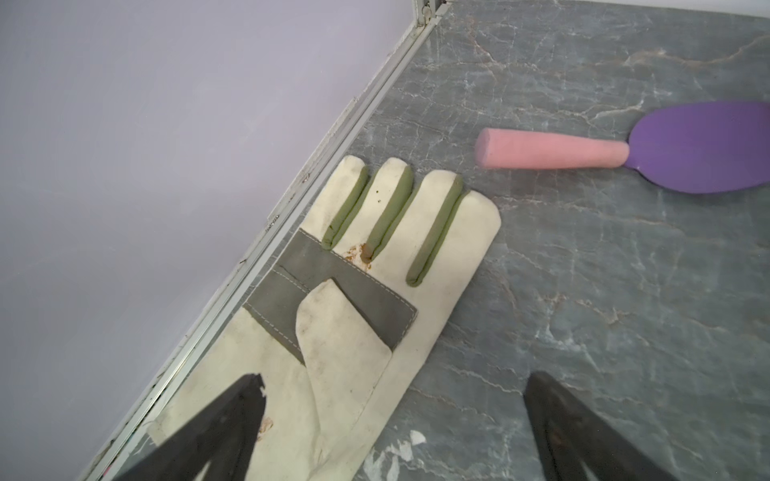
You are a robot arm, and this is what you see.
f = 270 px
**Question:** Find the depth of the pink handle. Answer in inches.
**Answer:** I'd estimate 7.4 inches.

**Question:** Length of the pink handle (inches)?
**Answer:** Somewhere around 4.2 inches.

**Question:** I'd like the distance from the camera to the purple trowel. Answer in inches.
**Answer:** I'd estimate 7.3 inches.

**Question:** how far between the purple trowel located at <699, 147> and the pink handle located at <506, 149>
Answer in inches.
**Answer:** I get 5.2 inches.

